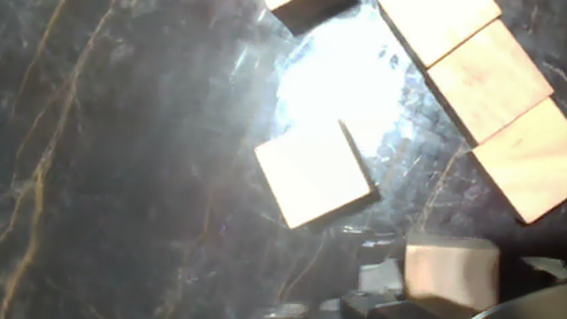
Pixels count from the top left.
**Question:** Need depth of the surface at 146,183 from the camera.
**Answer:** 25.8 centimetres.

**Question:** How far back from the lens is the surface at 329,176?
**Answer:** 21.4 centimetres.

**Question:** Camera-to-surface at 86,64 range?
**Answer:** 26.3 centimetres.

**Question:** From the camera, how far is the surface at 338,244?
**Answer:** 24.4 centimetres.

